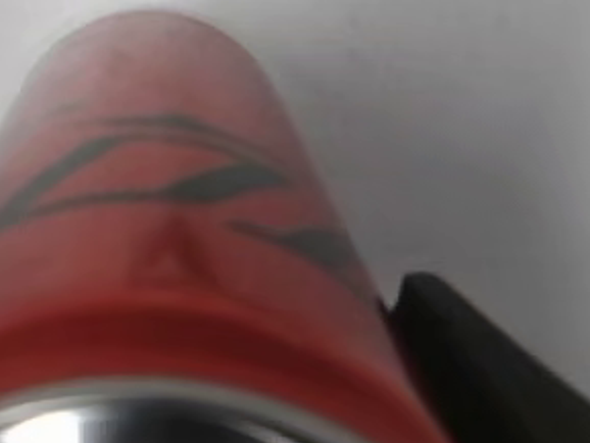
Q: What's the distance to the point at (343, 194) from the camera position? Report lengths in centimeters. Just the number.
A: 21.3
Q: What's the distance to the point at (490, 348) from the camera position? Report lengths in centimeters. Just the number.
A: 10.5
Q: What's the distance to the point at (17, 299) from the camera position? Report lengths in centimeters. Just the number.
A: 7.7
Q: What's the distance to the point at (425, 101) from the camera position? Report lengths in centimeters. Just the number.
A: 20.7
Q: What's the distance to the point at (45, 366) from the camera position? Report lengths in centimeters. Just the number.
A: 6.9
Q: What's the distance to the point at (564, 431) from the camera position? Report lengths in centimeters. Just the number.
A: 9.1
